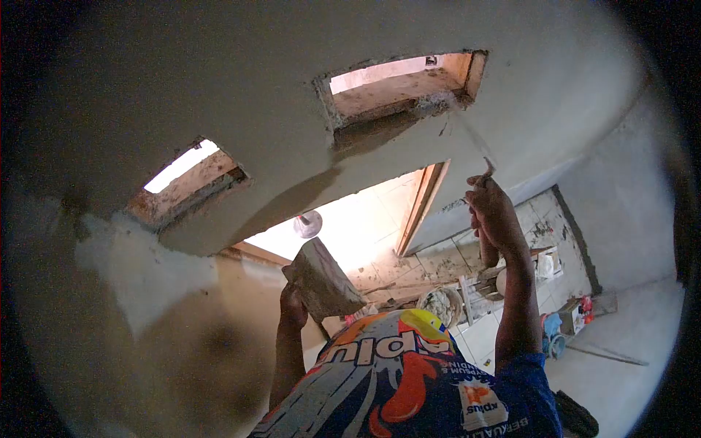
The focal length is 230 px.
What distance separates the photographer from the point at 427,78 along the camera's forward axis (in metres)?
0.396

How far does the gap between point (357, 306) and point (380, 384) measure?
0.321 m

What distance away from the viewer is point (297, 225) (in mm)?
2477

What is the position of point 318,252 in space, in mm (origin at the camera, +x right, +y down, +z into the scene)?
(-76, 54, 573)

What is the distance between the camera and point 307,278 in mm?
528

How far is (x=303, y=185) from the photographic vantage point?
1.616ft

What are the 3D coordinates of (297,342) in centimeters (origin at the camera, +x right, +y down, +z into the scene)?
(-11.7, 25.4, 45.8)

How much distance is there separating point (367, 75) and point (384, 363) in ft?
6.435

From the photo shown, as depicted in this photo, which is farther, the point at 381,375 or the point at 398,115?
the point at 398,115

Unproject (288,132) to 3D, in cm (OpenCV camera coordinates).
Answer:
(-9.7, -15.9, 32.7)

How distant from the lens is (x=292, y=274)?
525mm

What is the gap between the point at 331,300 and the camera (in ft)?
1.702

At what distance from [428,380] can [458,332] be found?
7.061 feet

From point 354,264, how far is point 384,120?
82.66 inches

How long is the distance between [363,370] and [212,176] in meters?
0.458

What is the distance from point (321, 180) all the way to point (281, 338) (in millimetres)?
372

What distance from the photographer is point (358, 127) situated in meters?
0.410

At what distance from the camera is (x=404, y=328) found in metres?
0.358

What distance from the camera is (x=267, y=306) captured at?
86.8 cm
